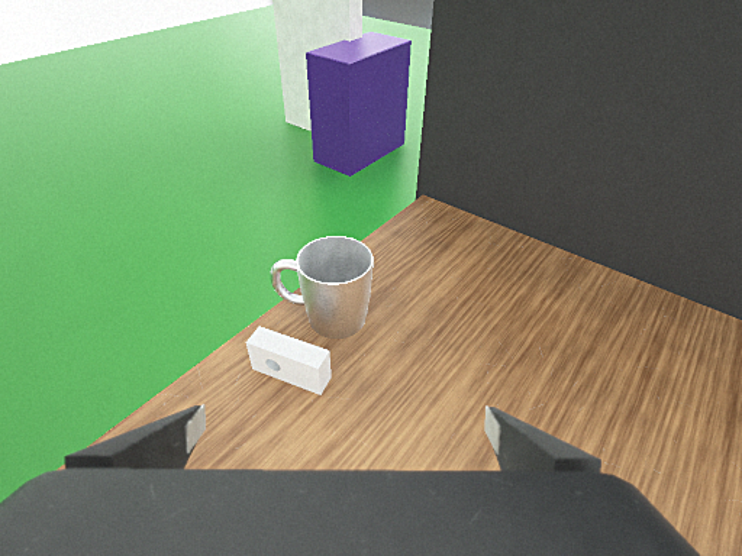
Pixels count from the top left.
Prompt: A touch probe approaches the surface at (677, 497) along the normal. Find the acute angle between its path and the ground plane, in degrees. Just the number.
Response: 90

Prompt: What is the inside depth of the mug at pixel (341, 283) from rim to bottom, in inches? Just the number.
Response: 3

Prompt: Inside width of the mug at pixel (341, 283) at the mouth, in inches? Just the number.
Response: 3

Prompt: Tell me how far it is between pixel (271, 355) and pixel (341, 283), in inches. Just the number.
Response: 3

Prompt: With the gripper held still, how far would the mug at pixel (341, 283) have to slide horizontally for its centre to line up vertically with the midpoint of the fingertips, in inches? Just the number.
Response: 10

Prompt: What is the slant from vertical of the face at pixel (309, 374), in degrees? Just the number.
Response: 1

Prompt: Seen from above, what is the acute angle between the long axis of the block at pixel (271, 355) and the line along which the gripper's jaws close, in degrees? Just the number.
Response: 23

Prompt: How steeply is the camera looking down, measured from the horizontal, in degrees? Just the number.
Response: 41

